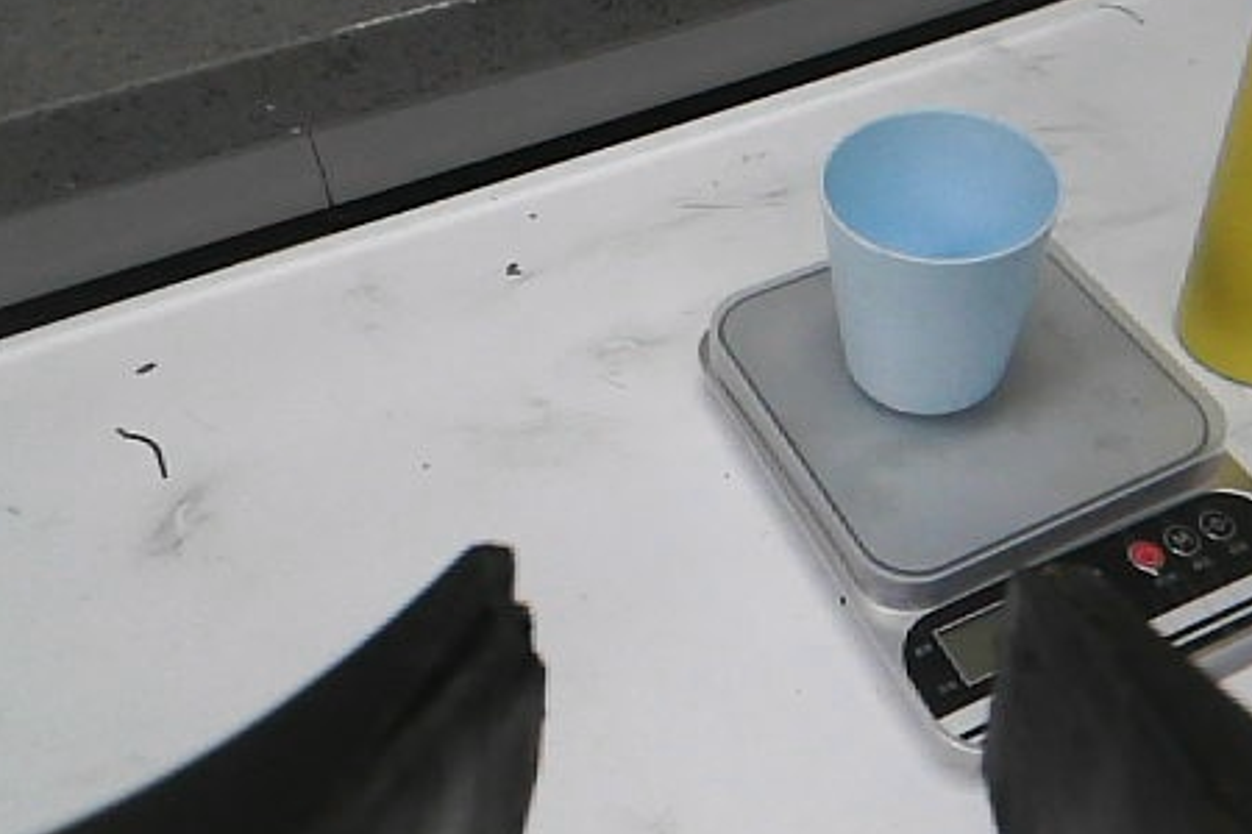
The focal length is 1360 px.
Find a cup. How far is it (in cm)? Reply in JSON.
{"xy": [939, 198], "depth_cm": 46.1}
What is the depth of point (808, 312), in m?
0.499
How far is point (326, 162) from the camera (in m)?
0.576
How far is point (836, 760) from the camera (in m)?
0.414
